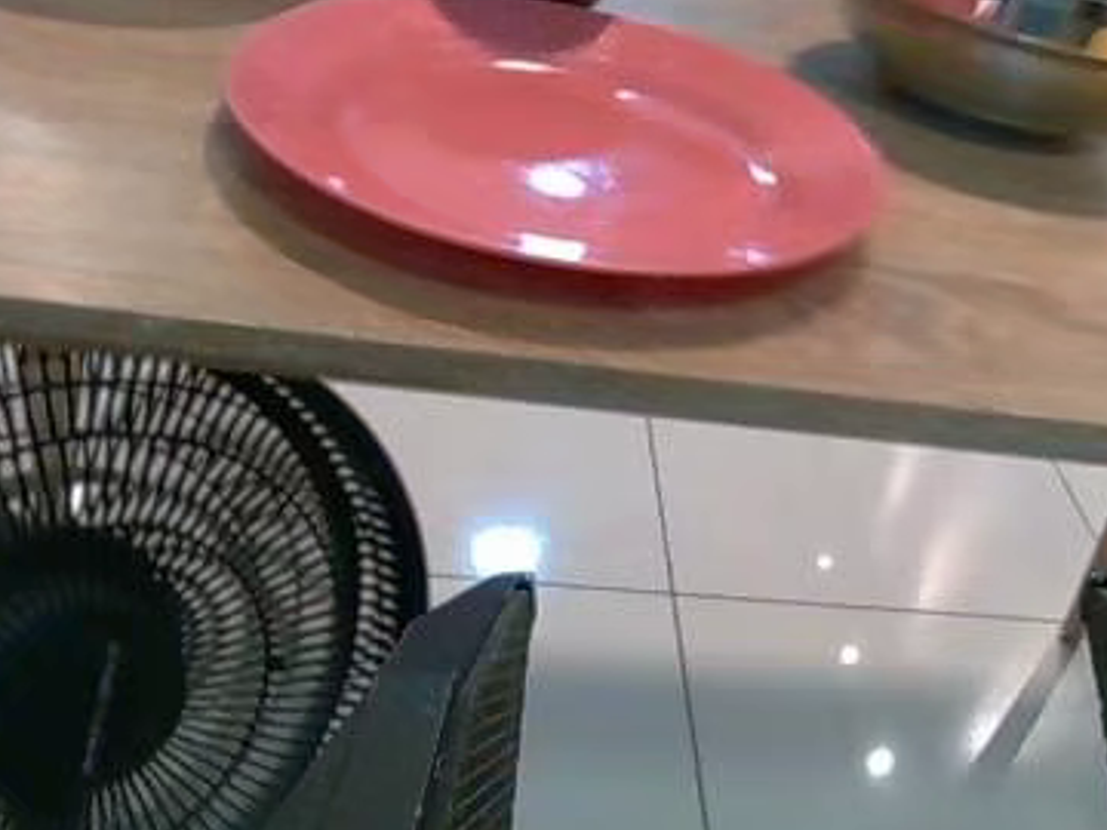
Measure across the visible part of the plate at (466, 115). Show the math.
Actual span: about 21.8 cm
Opposite edges: (235, 66), (878, 204)
Span in the image = sqrt((878 - 235)^2 + (204 - 66)^2) = 658 px
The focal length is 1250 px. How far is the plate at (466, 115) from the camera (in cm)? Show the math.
Depth = focal length * actual span / span in the image = 1250 * 21.8 / 658 = 41.4 cm
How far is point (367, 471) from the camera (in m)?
0.576
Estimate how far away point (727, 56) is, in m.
0.499
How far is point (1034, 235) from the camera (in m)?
0.485
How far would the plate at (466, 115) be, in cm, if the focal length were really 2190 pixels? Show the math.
Depth = focal length * actual span / span in the image = 2190 * 21.8 / 658 = 72.6 cm
